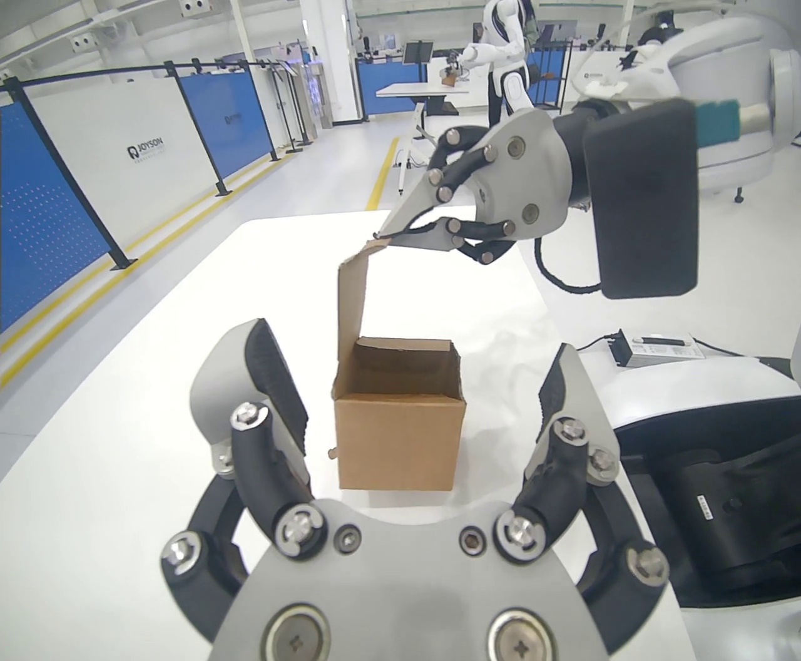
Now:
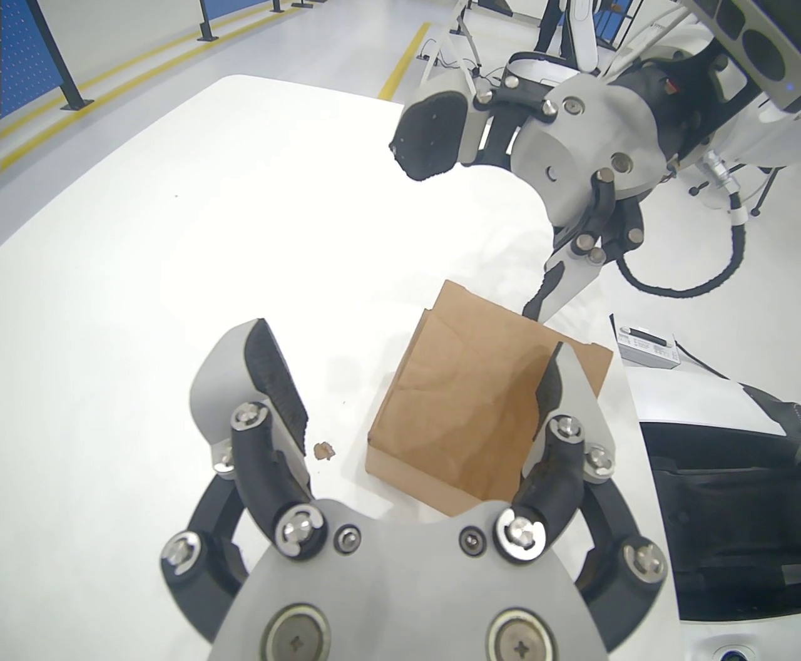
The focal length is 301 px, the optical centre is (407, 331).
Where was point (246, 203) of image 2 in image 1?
[268, 303]
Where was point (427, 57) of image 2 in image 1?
[400, 164]
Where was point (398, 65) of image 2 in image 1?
[378, 176]
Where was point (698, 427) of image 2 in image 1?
[719, 408]
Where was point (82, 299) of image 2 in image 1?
[162, 386]
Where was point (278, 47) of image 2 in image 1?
[280, 188]
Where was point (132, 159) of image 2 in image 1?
[185, 291]
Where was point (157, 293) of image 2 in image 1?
hidden
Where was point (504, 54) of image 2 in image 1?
hidden
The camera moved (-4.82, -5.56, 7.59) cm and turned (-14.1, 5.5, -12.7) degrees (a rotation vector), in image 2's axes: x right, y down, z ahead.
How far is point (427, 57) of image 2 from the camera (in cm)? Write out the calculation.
Same point in image 1: (400, 164)
Lens distortion: too large to triangulate
Estimated depth ≈ 274.9 cm
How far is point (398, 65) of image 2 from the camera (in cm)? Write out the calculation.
Same point in image 1: (378, 176)
Lens distortion: too large to triangulate
Estimated depth ≈ 253.9 cm
